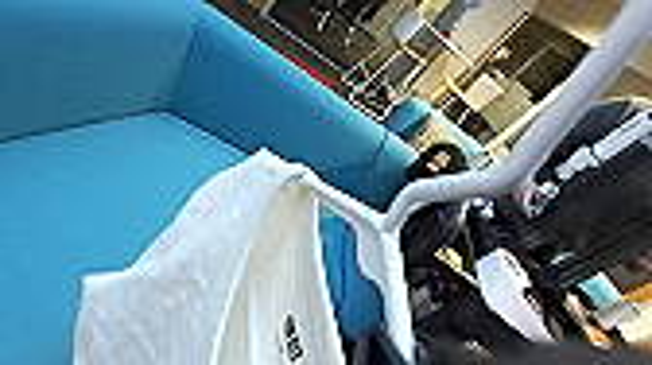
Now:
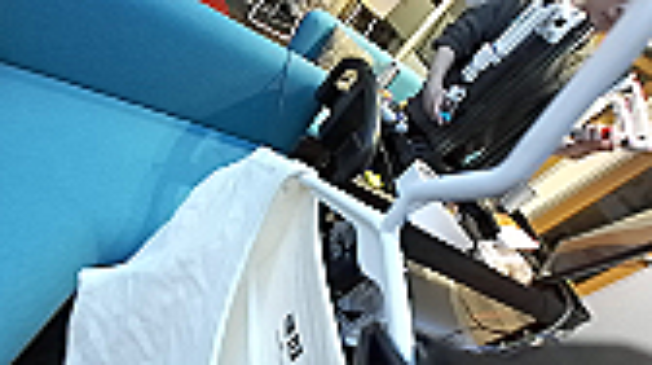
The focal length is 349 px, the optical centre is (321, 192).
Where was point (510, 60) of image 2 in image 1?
[610, 165]
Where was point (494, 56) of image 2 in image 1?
[592, 158]
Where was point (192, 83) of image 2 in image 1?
[301, 147]
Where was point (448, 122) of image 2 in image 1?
[537, 215]
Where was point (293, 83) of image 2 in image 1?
[386, 158]
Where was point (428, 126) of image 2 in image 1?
[515, 217]
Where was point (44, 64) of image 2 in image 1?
[199, 118]
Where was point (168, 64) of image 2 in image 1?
[287, 129]
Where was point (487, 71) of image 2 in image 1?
[583, 172]
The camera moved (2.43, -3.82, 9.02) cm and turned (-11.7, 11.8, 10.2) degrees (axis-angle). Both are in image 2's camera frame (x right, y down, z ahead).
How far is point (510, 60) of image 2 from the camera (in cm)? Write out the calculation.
Same point in image 1: (610, 165)
Lens distortion: small
With the camera's turn undone = (610, 165) rotated by (11.7, -11.8, -10.2) degrees = (502, 58)
Shift in x = 502 - 510 = -8 px, too small to triangulate
Depth ≈ 102.2 cm
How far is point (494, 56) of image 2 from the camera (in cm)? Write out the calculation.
Same point in image 1: (592, 158)
Lens distortion: small
With the camera's turn undone = (592, 158) rotated by (11.7, -11.8, -10.2) degrees = (487, 54)
Shift in x = 487 - 494 = -7 px, too small to triangulate
Depth ≈ 103.2 cm
